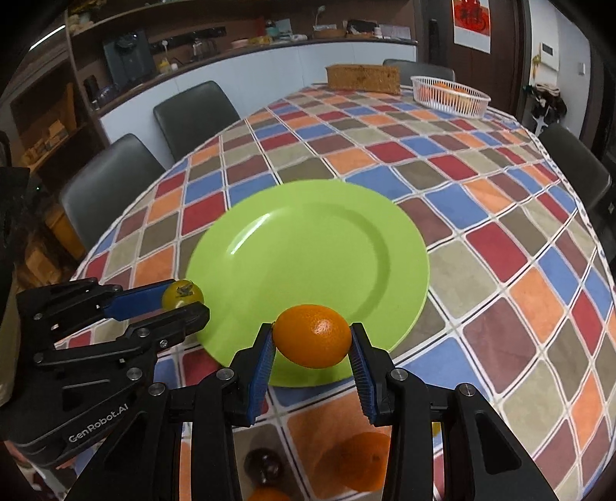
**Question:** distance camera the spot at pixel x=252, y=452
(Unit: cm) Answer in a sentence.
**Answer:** From where the picture was taken, the spot at pixel x=252, y=452 is about 11 centimeters away.

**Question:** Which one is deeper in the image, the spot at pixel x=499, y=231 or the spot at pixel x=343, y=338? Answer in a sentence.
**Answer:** Of the spot at pixel x=343, y=338 and the spot at pixel x=499, y=231, the one with the larger depth is the spot at pixel x=499, y=231.

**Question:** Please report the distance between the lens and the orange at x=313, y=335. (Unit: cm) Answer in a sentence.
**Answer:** Looking through the camera, the orange at x=313, y=335 is about 11 centimeters away.

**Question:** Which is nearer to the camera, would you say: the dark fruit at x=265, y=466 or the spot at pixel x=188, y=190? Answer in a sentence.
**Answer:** Of the dark fruit at x=265, y=466 and the spot at pixel x=188, y=190, the shallower in depth is the dark fruit at x=265, y=466.

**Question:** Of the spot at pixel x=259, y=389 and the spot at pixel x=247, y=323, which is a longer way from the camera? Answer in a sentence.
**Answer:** Of the spot at pixel x=259, y=389 and the spot at pixel x=247, y=323, the more remote from the camera is the spot at pixel x=247, y=323.

